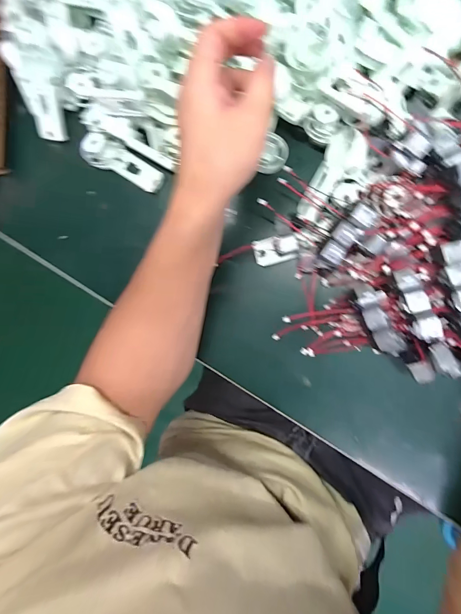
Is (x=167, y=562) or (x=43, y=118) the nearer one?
(x=167, y=562)

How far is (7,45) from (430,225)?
0.485 metres

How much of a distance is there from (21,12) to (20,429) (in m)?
0.427

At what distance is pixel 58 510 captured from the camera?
9.39 inches

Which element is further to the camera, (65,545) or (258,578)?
(258,578)

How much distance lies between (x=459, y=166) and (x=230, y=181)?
0.171 meters

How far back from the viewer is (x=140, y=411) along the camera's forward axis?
0.315 m

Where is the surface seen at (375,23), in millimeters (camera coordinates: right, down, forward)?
(129, -255, 222)

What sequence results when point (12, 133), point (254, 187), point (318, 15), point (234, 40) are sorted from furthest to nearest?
point (12, 133)
point (254, 187)
point (318, 15)
point (234, 40)

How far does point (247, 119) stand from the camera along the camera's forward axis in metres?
0.193

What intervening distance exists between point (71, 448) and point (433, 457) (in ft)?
1.077

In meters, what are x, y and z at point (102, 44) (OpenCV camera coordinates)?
(-0.132, -0.279, 0.307)

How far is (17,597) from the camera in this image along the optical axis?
202 mm

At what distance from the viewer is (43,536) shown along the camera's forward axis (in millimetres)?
225

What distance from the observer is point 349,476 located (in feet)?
1.469

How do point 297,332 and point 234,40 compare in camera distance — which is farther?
point 297,332

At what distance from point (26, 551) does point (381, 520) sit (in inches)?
17.60

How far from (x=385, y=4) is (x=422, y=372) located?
1.062ft

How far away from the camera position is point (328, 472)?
445mm

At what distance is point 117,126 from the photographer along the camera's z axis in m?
0.323

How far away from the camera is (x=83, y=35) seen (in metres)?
0.304

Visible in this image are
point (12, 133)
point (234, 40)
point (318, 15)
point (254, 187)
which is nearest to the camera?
point (234, 40)

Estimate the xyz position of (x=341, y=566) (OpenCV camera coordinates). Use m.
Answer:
(0.134, 0.283, 0.404)
